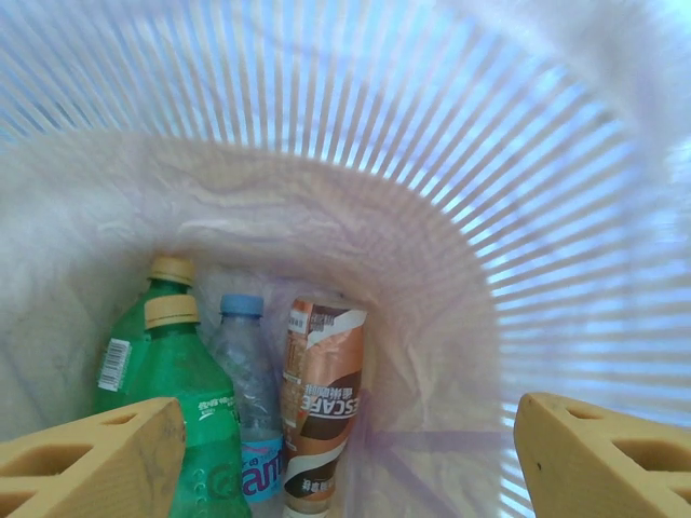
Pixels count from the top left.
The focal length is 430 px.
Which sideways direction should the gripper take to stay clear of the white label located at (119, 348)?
right
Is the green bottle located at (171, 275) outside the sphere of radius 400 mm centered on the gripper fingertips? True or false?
false
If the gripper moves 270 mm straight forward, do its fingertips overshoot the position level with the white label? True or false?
true
